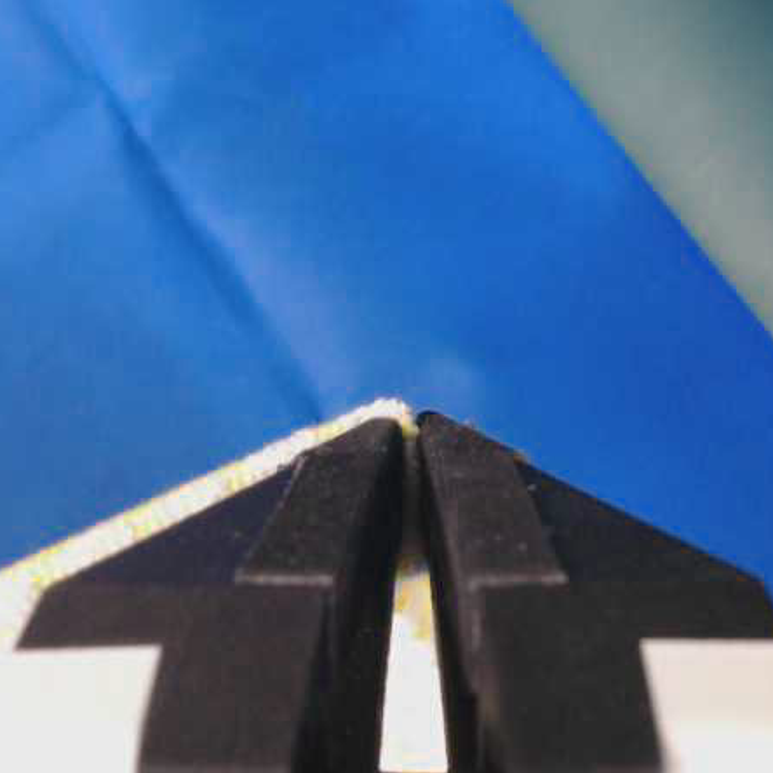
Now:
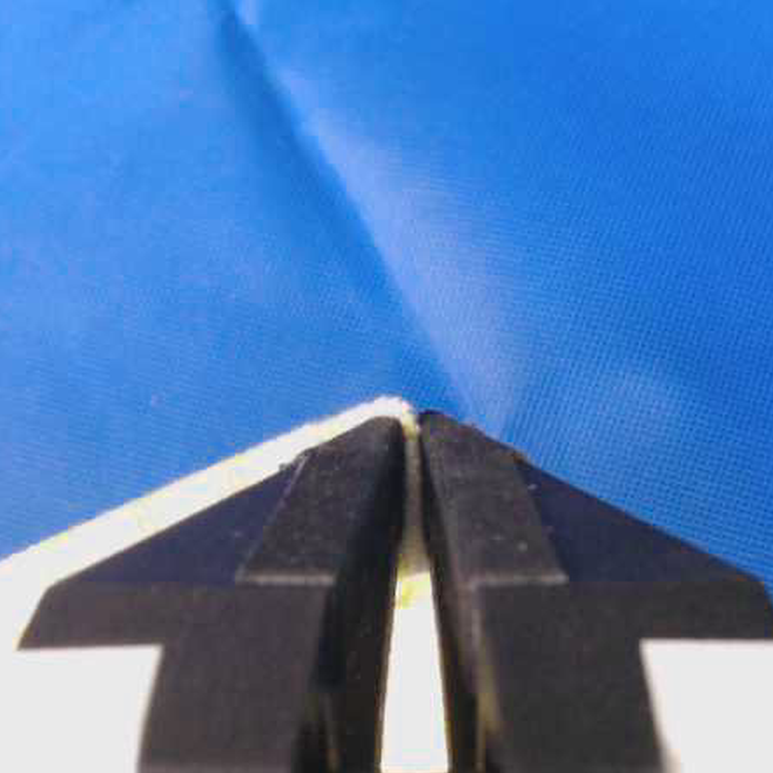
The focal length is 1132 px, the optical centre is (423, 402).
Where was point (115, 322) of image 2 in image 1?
[47, 354]
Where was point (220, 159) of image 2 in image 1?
[124, 231]
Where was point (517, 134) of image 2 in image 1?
[347, 197]
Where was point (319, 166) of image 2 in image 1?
[199, 230]
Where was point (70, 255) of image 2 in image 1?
[10, 308]
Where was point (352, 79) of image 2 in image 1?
[222, 167]
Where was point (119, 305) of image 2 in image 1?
[50, 341]
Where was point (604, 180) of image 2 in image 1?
[413, 224]
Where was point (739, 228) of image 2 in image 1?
[514, 250]
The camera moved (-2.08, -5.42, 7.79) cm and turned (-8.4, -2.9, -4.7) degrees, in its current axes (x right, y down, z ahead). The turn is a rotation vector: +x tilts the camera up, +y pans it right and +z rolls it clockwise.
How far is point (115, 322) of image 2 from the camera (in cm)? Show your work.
In image 1: (47, 354)
Lens distortion: small
Corrected for the turn = (47, 354) rotated by (8.4, 2.9, 4.7) degrees = (115, 159)
Parallax in y = 159 - 322 = -163 px
Pixels from centre = 159 - 402 = -243 px
Depth = (focal length * move down - pixels from centre * move ahead) / parallax = (1132 * (-5.42) - (-243) * 7.79) / (-163) = (-6135.44 - (-1892.97)) / (-163) = -4242.47 / (-163) = 26.0 cm
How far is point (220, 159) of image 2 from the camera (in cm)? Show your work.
In image 1: (124, 231)
Lens distortion: small
Corrected for the turn = (124, 231) rotated by (8.4, 2.9, 4.7) degrees = (197, 37)
Parallax in y = 37 - 159 = -122 px
Pixels from centre = 37 - 402 = -365 px
Depth = (focal length * move down - pixels from centre * move ahead) / parallax = (1132 * (-5.42) - (-365) * 7.79) / (-122) = (-6135.44 - (-2843.35)) / (-122) = -3292.09 / (-122) = 27.0 cm
